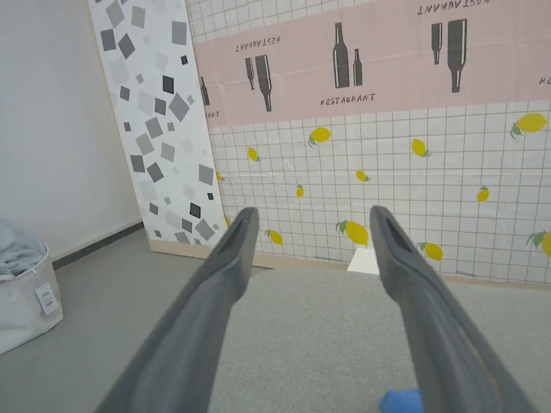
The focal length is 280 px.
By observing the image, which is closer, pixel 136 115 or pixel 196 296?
pixel 196 296

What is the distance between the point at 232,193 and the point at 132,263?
2.401 feet

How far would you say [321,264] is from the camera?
111.4 centimetres

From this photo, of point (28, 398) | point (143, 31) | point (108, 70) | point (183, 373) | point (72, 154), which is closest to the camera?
point (183, 373)

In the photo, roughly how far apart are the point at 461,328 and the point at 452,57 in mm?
886

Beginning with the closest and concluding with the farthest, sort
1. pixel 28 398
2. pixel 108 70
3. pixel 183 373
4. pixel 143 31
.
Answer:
pixel 183 373
pixel 28 398
pixel 143 31
pixel 108 70

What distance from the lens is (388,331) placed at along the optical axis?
0.345 metres

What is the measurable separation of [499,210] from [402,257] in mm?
929

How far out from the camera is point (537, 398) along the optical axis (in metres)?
0.228

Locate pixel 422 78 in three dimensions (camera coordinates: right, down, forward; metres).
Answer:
(0.418, -0.365, 0.744)

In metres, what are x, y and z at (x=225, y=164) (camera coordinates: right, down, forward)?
(-0.202, -0.173, 1.157)

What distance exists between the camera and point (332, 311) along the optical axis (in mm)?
403

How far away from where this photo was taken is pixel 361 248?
39.90 inches

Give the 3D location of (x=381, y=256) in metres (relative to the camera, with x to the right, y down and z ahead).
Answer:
(0.034, 0.016, 0.089)

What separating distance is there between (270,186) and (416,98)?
0.592 meters

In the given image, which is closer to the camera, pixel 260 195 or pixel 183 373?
pixel 183 373

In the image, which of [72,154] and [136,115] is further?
[72,154]

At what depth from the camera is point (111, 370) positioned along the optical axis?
85.8cm

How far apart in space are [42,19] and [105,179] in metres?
0.831

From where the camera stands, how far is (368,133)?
86.5 centimetres

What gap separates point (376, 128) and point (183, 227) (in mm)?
990

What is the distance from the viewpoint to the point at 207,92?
3.531 ft

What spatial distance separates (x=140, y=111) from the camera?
1.242 m
